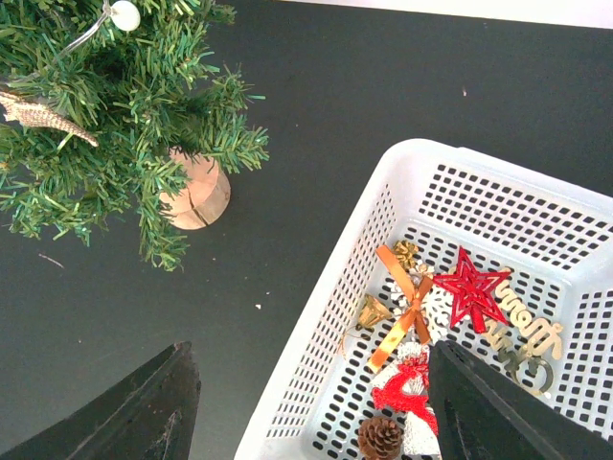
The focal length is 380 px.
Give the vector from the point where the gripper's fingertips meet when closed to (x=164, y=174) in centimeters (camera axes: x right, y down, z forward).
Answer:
(-9.5, -7.1, 15.5)

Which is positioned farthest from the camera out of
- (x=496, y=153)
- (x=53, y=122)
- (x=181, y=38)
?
(x=496, y=153)

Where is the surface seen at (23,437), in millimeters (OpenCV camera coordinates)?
(-298, 220, 397)

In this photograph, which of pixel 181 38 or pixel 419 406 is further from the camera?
pixel 419 406

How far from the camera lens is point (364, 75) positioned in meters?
0.525

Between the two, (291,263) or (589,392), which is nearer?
(589,392)

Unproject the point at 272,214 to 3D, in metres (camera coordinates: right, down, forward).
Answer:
(-0.037, -0.021, 0.462)

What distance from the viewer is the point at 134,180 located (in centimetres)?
26.4

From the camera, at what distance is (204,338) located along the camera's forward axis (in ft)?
1.362

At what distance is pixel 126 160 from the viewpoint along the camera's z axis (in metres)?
0.269

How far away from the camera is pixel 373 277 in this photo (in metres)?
0.405

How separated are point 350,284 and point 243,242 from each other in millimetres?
156

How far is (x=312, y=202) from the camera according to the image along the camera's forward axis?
46.3 cm

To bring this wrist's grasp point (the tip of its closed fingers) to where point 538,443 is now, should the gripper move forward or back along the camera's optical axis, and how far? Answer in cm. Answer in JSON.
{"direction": "back", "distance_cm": 4.4}

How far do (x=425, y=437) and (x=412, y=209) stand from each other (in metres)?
0.227

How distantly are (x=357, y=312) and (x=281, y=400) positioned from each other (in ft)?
0.446

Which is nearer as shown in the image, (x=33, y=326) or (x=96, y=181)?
(x=96, y=181)

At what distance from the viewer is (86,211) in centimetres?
26.4

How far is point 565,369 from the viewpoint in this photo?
35.3 centimetres

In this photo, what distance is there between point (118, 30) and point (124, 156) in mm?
84

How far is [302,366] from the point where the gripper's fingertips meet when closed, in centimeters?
23.0

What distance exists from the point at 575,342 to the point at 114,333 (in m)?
0.483

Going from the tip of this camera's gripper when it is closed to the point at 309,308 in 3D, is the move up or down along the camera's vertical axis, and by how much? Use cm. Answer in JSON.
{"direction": "down", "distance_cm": 3.0}

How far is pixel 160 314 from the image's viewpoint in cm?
43.0

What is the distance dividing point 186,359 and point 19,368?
46.8cm

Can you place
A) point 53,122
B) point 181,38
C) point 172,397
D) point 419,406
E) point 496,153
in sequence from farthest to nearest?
point 496,153, point 419,406, point 181,38, point 53,122, point 172,397

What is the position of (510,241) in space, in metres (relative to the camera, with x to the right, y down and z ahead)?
(0.218, 0.011, 0.390)
